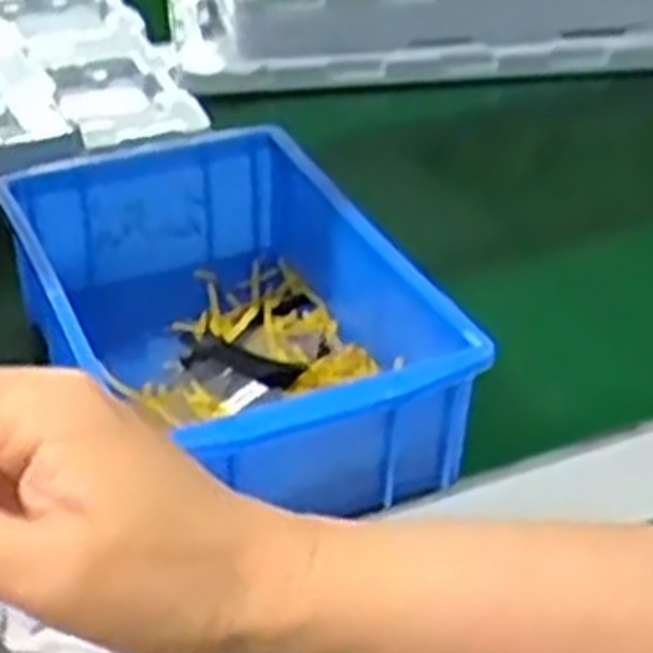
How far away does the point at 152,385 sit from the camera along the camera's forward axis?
485 millimetres

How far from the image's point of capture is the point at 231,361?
48.5 centimetres

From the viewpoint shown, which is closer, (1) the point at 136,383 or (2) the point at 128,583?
(2) the point at 128,583

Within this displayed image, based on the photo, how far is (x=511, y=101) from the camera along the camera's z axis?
33.25 inches

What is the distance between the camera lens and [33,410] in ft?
0.92

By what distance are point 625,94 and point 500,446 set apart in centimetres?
49.7

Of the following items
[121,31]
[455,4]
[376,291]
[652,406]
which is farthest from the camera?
[652,406]

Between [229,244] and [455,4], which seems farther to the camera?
[455,4]

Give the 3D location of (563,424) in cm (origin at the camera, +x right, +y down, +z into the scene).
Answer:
(23.5, 9.8, 120.6)

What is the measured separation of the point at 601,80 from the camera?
0.84m

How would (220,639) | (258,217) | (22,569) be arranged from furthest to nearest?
(258,217)
(220,639)
(22,569)

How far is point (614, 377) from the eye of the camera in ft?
3.71

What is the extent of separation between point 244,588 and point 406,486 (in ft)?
0.50

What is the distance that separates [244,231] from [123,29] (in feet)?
1.02

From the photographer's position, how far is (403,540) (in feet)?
1.06

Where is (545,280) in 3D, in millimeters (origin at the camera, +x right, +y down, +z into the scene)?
(190, -40, 1057)

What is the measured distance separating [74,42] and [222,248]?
1.098ft

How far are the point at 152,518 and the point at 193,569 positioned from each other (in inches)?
0.65

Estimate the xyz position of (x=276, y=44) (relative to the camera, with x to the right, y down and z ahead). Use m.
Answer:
(-0.032, -0.181, 0.771)

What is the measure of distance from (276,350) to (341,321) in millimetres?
45

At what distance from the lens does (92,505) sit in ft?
0.90

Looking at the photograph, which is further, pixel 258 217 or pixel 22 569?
pixel 258 217

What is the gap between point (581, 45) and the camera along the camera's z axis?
810 mm
